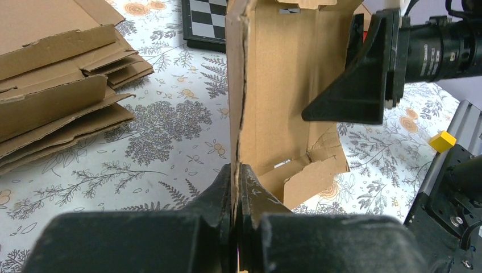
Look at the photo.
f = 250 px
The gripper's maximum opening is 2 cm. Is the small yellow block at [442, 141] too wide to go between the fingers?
Yes.
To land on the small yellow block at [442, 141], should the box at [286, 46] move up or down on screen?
down
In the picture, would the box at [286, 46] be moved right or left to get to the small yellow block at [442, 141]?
right
